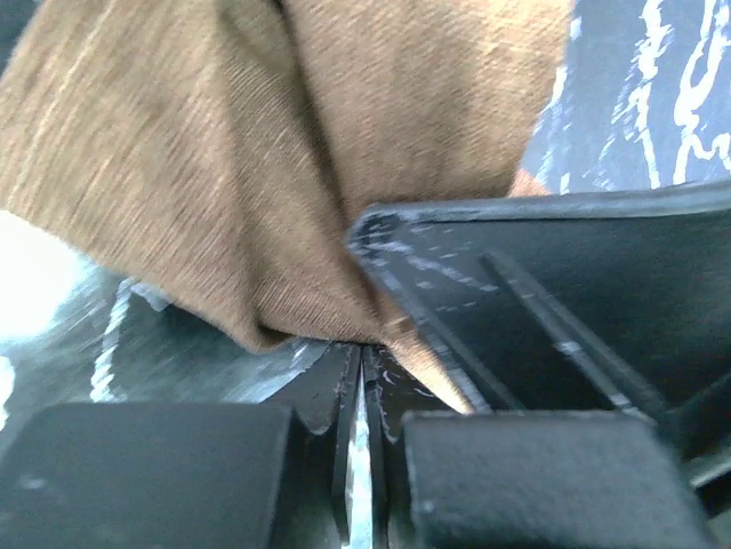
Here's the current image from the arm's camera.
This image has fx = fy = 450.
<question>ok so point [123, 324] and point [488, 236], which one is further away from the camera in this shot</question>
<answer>Point [123, 324].</answer>
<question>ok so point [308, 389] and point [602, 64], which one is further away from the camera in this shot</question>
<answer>Point [602, 64].</answer>
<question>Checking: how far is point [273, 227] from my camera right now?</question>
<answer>12.1 centimeters.</answer>
